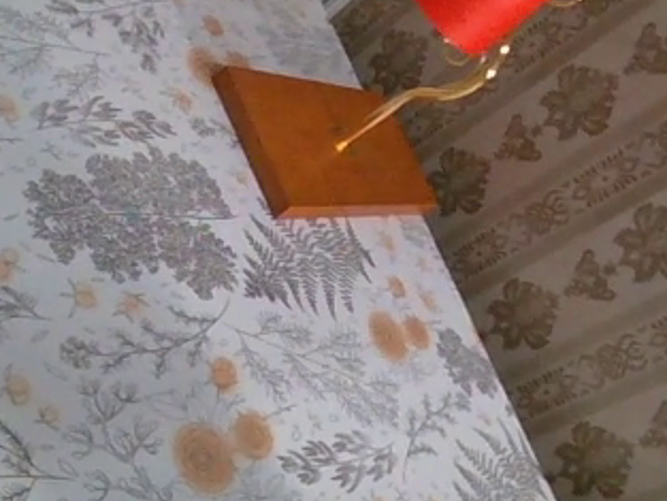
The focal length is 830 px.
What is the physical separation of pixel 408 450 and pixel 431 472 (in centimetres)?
2.4

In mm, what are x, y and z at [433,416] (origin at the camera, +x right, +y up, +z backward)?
(73, -122, -610)

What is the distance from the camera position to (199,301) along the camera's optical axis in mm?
492

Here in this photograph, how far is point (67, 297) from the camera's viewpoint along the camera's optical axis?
16.65 inches

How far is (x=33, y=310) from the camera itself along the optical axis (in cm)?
40.4

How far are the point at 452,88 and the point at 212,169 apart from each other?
0.616ft

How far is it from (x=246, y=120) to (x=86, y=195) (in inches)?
6.56

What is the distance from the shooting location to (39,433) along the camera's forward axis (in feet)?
1.22

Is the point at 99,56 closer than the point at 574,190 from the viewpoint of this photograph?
Yes

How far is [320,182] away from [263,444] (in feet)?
0.74

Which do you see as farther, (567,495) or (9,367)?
(567,495)

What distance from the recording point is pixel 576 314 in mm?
728

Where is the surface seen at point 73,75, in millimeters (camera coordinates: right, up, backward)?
(-160, 107, -509)

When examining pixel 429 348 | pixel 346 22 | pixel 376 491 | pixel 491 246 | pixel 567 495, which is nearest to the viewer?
pixel 376 491

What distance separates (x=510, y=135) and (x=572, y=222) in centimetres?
10.1

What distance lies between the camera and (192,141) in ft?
1.85

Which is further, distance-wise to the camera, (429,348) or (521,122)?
(521,122)

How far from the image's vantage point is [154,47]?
58.6cm

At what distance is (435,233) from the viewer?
0.81 m

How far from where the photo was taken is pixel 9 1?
50.0 cm

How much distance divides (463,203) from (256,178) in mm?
268

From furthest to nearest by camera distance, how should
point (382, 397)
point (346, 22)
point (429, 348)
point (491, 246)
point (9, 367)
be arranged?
point (346, 22), point (491, 246), point (429, 348), point (382, 397), point (9, 367)

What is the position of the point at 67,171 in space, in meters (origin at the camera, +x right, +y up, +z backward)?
(-0.150, 0.044, -0.466)
